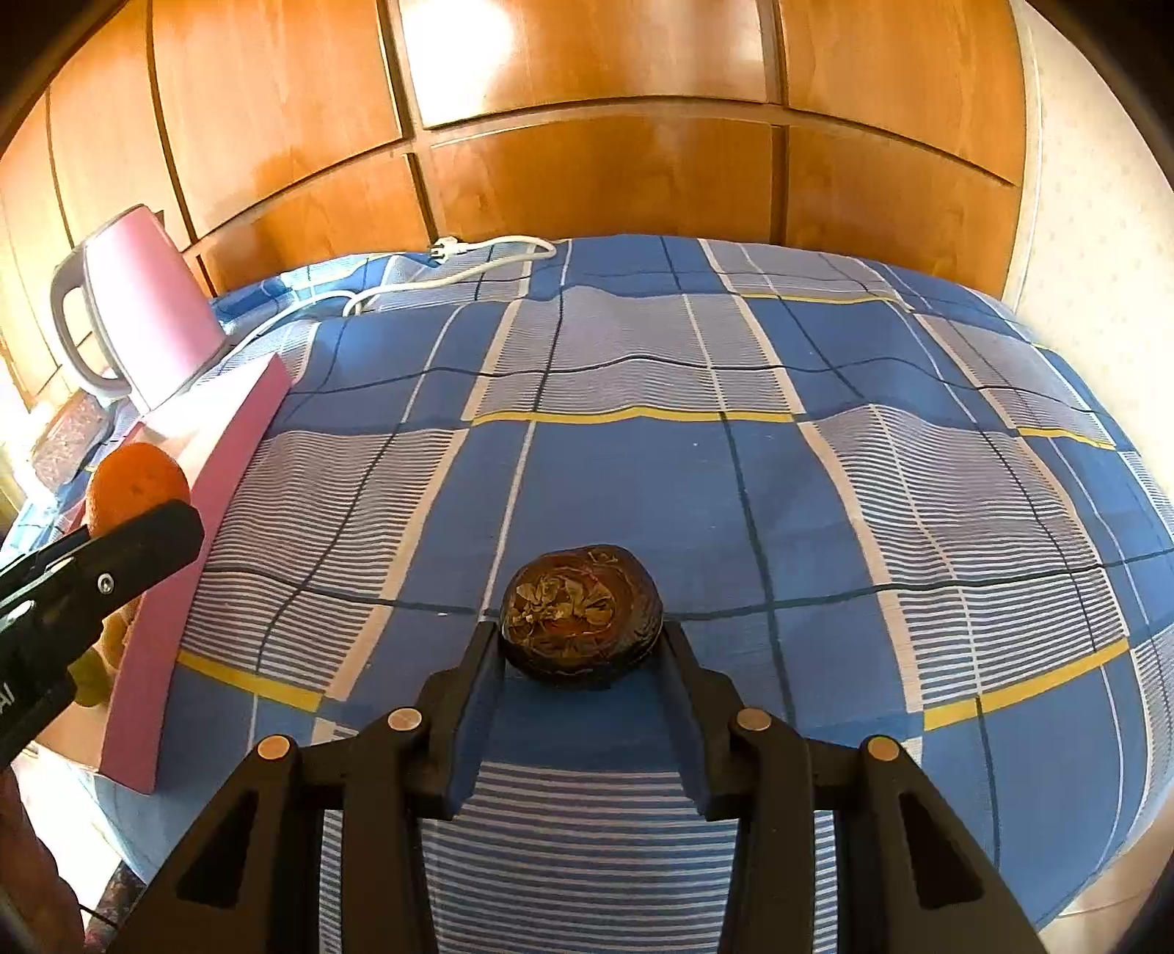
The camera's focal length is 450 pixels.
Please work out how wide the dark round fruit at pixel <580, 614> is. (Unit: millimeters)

Just about 41mm.

